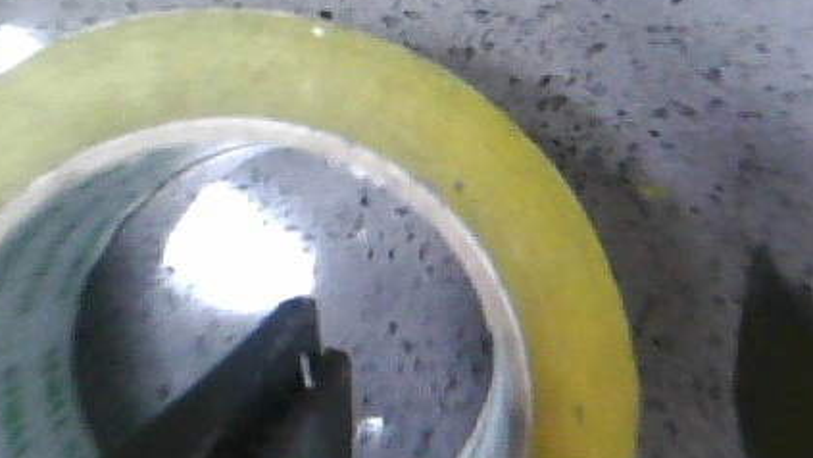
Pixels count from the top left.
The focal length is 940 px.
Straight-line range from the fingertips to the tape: 6.5 centimetres.
